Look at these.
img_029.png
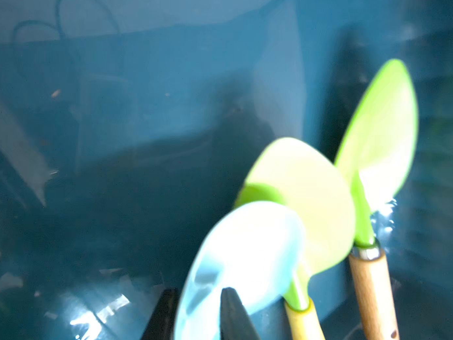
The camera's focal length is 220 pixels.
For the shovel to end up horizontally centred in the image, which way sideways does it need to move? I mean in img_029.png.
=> Left.
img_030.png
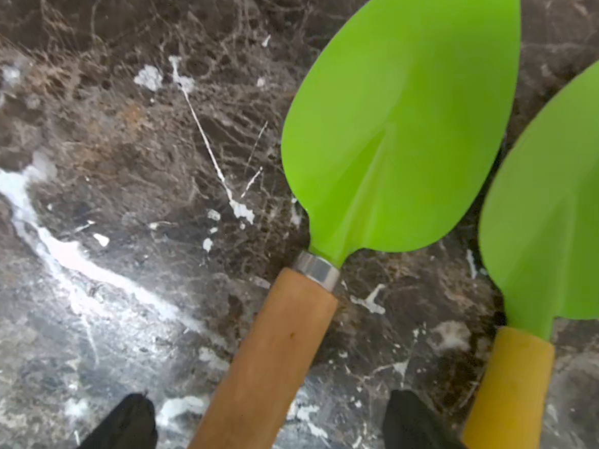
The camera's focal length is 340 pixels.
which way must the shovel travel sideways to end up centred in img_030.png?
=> Left.
